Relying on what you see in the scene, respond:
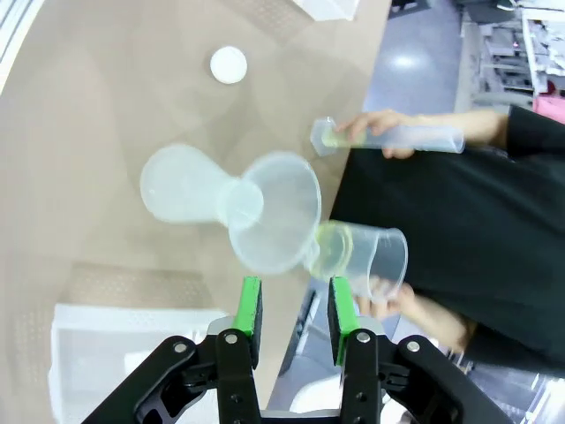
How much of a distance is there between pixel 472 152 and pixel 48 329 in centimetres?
73.3

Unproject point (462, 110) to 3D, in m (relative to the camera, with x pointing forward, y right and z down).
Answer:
(3.272, 2.131, -1.254)

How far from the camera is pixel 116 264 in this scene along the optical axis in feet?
1.24

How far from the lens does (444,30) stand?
271.2 cm

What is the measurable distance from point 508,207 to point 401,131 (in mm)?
244

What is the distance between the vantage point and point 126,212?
0.38 meters

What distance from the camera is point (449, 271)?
50.6cm

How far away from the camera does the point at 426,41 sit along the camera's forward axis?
249.8cm

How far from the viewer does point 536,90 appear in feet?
10.47

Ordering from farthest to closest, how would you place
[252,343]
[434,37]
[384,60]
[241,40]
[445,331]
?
[434,37] → [384,60] → [445,331] → [241,40] → [252,343]

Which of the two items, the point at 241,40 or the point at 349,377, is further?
the point at 241,40

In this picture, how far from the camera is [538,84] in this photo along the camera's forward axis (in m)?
3.32

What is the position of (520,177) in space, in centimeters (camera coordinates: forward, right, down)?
(44.4, 40.9, -6.6)

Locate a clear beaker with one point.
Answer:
(364, 261)

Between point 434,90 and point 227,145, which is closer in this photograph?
point 227,145

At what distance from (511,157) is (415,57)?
7.824 feet

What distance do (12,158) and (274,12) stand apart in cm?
43.0

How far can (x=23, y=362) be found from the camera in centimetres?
29.6
